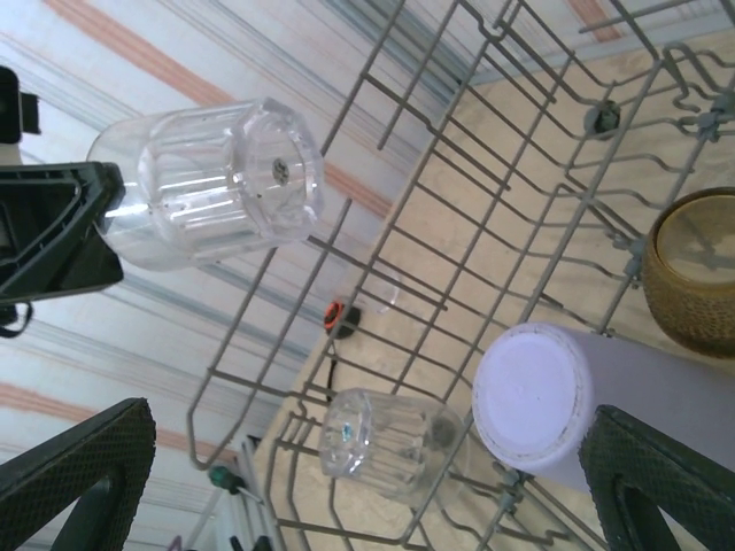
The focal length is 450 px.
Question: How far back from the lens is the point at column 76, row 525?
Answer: roughly 8.0 cm

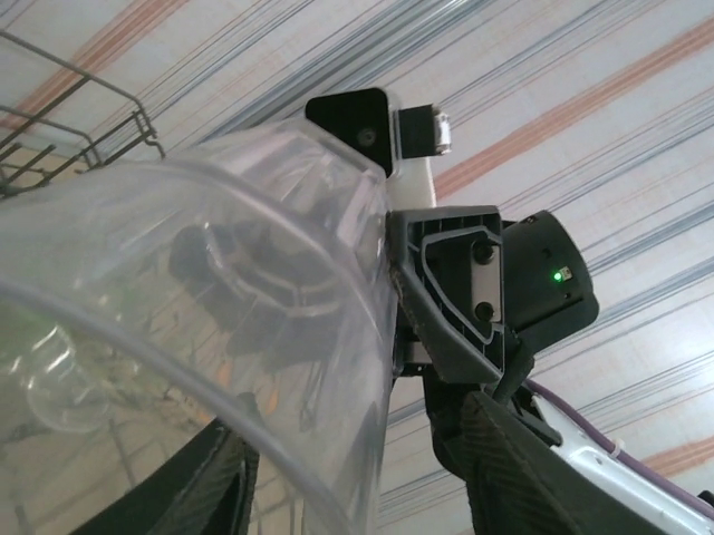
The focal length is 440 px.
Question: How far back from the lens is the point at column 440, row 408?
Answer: roughly 27.2 cm

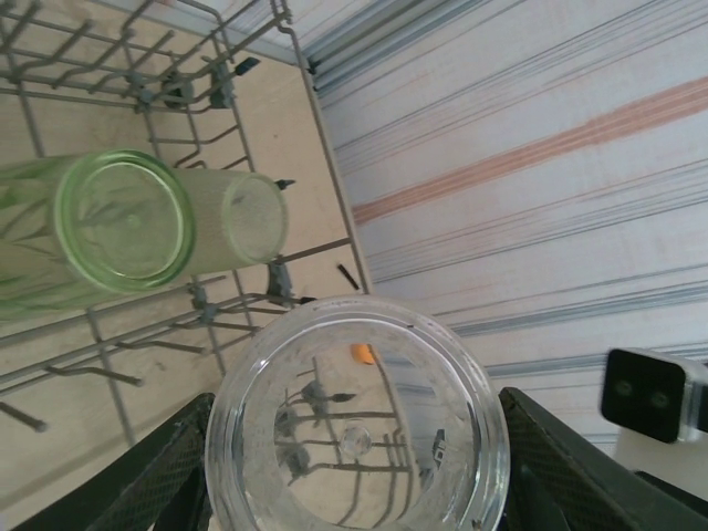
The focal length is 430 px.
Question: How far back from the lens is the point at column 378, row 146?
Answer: roughly 69.6 cm

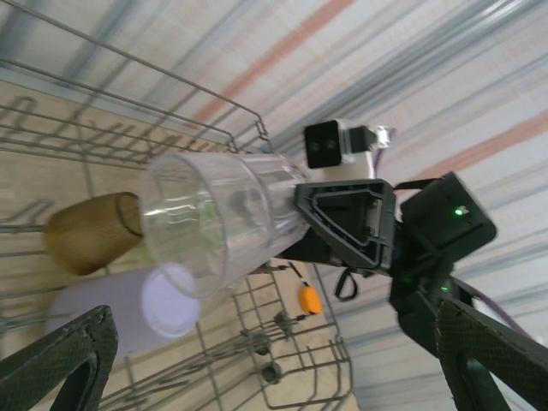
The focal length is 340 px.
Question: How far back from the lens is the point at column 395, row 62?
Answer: roughly 76.9 cm

